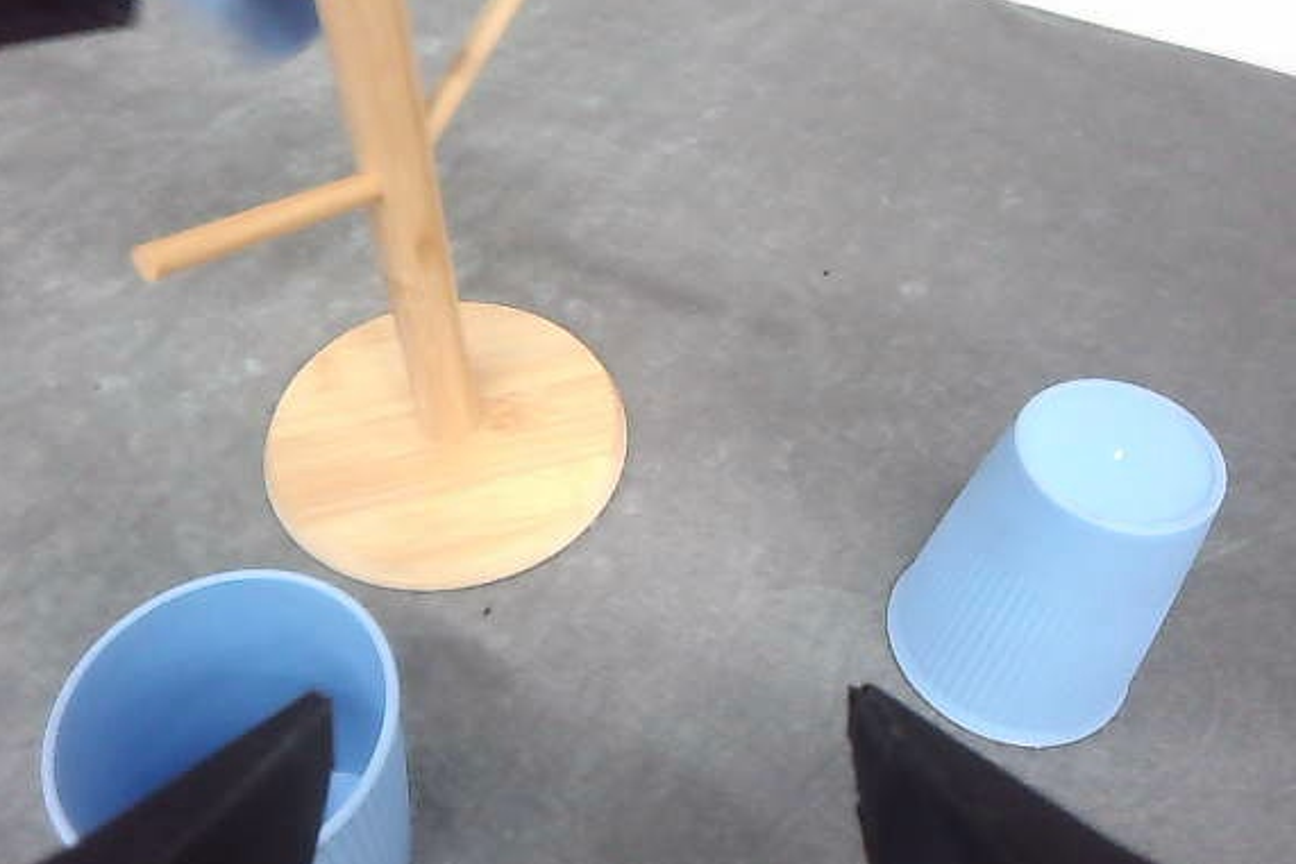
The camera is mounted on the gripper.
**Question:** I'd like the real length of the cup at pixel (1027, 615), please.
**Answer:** 126mm end to end.

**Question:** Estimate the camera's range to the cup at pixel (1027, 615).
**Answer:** I'd say 311mm.

